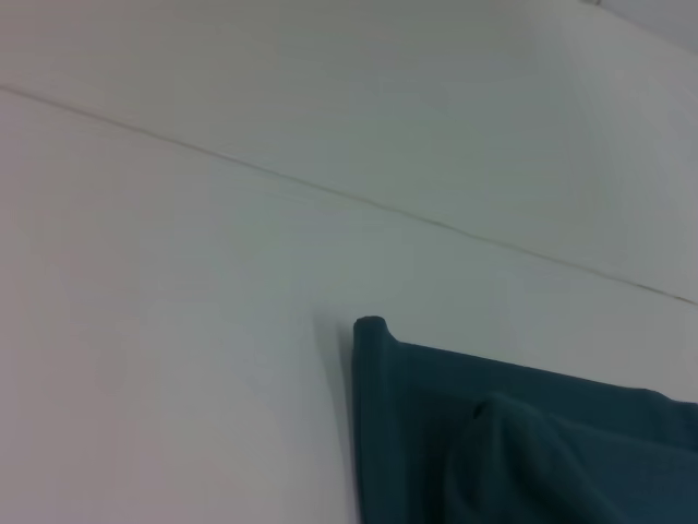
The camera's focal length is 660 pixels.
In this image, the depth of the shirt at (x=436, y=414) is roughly 26.0 cm.
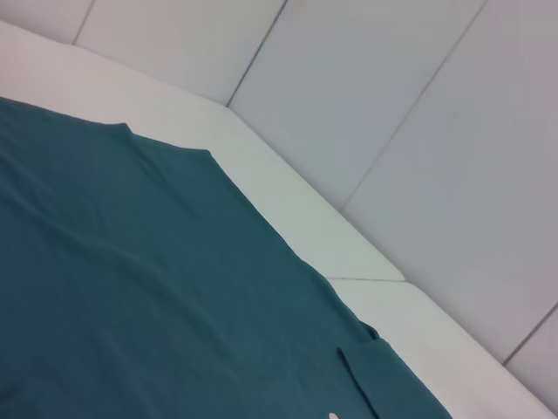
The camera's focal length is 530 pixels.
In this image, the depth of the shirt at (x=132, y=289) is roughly 43.6 cm.
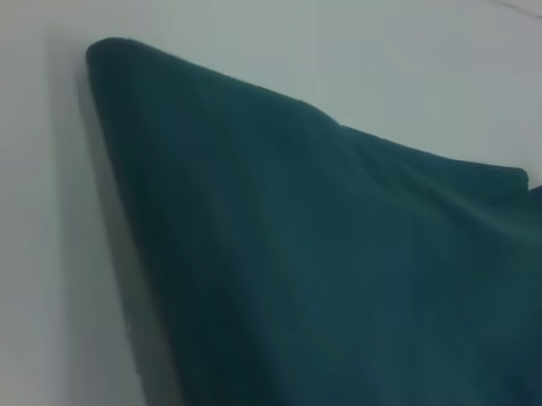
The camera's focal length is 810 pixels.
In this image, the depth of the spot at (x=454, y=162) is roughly 38.2 cm.
